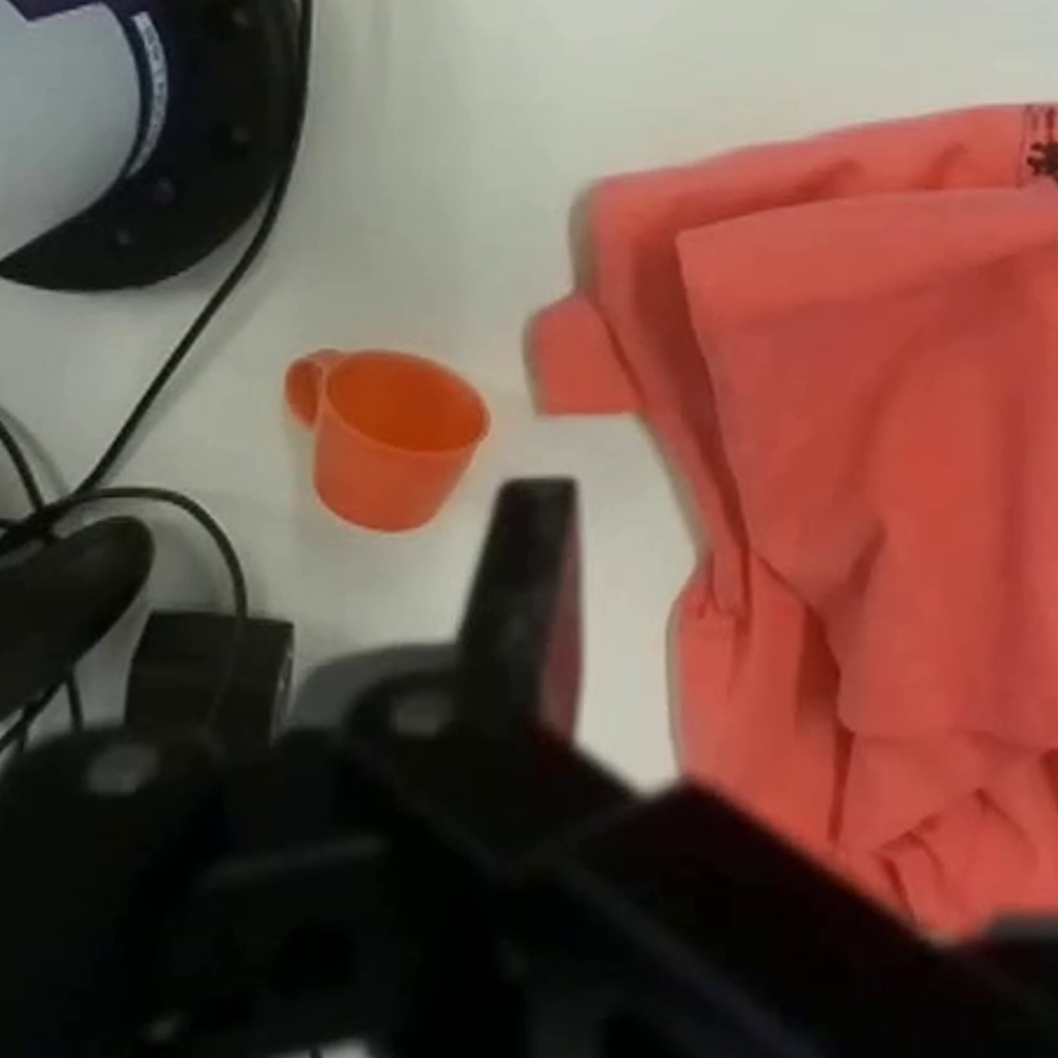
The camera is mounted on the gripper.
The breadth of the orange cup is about 6 centimeters.
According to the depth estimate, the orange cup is 59 centimeters from the camera.
